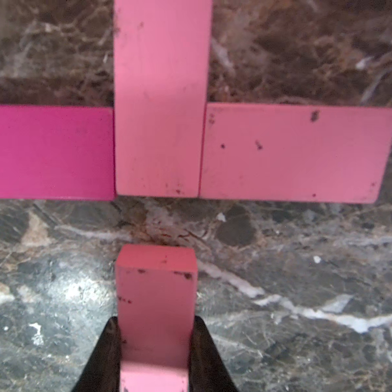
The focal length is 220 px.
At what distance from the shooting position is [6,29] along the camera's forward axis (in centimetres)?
6.7

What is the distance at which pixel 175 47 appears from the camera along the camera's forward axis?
6.6cm

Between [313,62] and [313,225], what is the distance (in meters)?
0.06

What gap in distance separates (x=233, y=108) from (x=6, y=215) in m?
0.10

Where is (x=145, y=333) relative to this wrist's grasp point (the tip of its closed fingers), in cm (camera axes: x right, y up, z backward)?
(-0.1, 0.4, 1.2)

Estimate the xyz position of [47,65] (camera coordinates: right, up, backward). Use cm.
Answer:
(-5.4, 4.4, -7.2)

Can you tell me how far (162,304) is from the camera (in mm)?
78

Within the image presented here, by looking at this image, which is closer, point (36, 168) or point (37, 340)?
point (36, 168)

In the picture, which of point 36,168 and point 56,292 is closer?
point 36,168

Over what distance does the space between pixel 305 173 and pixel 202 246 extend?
0.05 meters

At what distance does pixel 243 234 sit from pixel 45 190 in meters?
0.08

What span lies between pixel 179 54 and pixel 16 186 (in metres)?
0.07

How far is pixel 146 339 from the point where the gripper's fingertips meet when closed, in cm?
1.2

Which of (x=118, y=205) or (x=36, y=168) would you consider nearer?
(x=36, y=168)

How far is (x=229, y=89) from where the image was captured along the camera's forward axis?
0.283 feet

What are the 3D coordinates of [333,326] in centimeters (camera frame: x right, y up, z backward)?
(6.3, -5.8, -11.8)

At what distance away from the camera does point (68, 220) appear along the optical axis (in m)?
0.08

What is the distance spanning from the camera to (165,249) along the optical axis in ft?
0.28

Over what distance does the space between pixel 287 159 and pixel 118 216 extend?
0.213ft

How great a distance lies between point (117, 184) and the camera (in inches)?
2.80

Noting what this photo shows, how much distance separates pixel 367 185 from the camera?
0.09 m

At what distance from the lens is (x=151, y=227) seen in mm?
91

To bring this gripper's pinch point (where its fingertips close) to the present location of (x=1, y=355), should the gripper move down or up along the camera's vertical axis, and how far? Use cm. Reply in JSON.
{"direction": "down", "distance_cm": 2.1}

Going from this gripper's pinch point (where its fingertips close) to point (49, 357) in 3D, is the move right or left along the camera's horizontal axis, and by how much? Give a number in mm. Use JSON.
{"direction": "left", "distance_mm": 54}

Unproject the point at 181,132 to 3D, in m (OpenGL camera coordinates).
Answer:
(-0.005, 0.019, -0.072)
